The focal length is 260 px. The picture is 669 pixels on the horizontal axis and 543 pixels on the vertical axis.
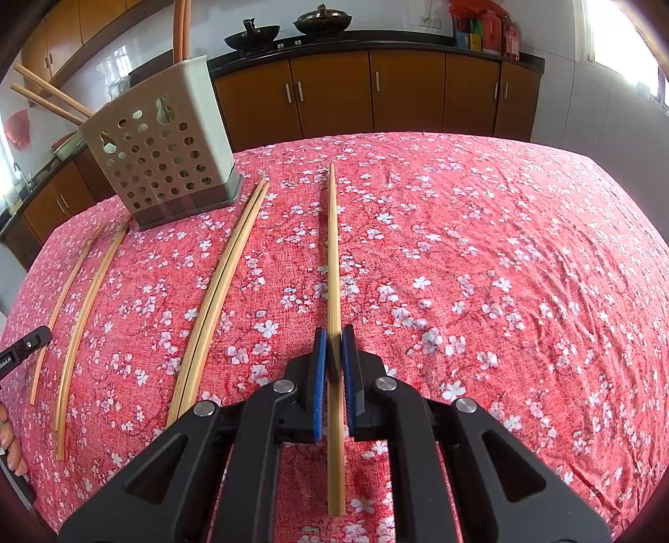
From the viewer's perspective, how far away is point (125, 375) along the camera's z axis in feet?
0.40

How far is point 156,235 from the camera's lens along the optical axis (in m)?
0.22

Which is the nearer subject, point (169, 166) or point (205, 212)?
point (169, 166)

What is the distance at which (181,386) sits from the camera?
0.381 ft

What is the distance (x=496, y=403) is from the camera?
9.7cm

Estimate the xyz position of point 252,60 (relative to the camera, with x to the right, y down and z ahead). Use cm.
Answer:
(-38.5, -99.4, 86.8)

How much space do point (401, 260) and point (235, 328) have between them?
11.2cm

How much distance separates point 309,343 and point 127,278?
0.19 meters

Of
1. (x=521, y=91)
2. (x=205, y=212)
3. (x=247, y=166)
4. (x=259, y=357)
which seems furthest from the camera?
(x=521, y=91)

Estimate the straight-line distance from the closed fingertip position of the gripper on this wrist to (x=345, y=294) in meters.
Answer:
0.03

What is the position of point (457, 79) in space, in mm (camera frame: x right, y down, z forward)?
(669, -1047, 992)

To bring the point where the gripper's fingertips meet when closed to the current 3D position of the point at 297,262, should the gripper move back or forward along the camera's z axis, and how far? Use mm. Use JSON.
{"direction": "forward", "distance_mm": 42}

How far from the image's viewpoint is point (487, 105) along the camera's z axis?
1.10m

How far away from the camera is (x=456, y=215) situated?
0.621ft

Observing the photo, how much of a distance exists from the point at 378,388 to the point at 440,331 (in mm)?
68

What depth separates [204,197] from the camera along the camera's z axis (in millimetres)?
219

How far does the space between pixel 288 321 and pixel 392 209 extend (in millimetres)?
121

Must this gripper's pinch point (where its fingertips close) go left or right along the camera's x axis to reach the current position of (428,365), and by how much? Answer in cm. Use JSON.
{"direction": "right", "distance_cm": 4.6}

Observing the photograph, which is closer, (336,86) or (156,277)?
(156,277)

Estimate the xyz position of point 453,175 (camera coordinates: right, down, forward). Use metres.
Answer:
(0.122, -0.098, 0.230)

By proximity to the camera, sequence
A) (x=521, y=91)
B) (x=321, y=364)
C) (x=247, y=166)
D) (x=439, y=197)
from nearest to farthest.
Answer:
(x=321, y=364), (x=439, y=197), (x=247, y=166), (x=521, y=91)

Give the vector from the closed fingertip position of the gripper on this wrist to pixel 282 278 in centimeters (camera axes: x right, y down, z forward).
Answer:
(-3.4, -3.2, 3.4)

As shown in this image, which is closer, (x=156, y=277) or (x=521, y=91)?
(x=156, y=277)

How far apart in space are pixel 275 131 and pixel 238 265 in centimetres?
126.8

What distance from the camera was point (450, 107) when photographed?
3.711 ft

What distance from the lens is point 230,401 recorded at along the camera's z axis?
0.11 meters

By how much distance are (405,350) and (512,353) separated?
2.48 inches
